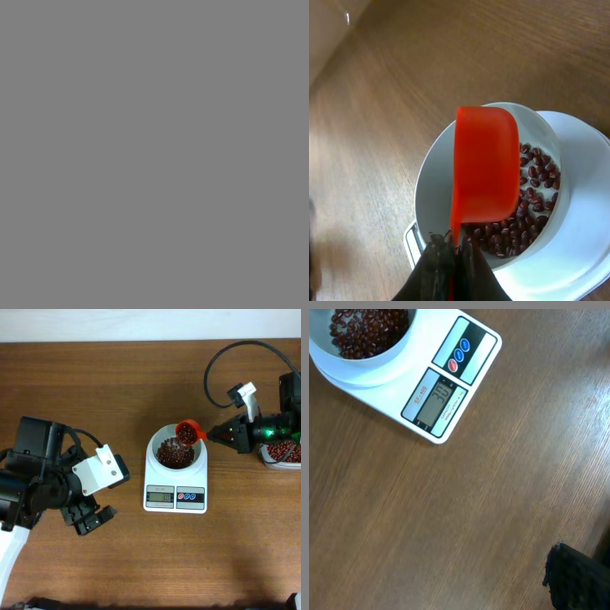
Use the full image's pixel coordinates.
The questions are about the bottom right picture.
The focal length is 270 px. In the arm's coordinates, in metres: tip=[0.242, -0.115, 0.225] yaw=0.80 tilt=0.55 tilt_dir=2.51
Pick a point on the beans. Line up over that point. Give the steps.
Beans: at (366, 329)
Where the gripper would land: (440, 505)
Error right in the image ≈ -0.081 m
Error up in the image ≈ 0.194 m
Image right, in the arm's axes = (cos(yaw), sin(yaw)) = (cos(0.80), sin(0.80)) = (0.697, 0.717)
Image up, in the arm's axes = (-sin(yaw), cos(yaw)) = (-0.717, 0.697)
Move = error right × image right + error up × image up = -0.081 × (0.697, 0.717) + 0.194 × (-0.717, 0.697) = (-0.196, 0.077) m
Goal = tip + move = (0.242, -0.115) + (-0.196, 0.077) = (0.046, -0.038) m
Distance to move = √((-0.196)² + 0.077²) = 0.211 m
Lined up before moving (within 0.02 m)? 0.211 ≥ 0.02, so no
